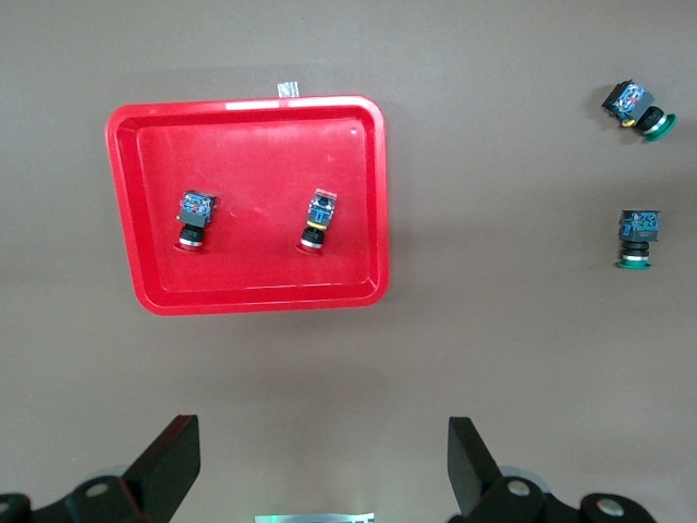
Q: To aim at the red tray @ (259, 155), where should the TCP go, across and up or down, in mm?
A: left by 107 millimeters and up by 169 millimeters
Q: Camera distance of the red tray, in mm?
A: 532 millimeters
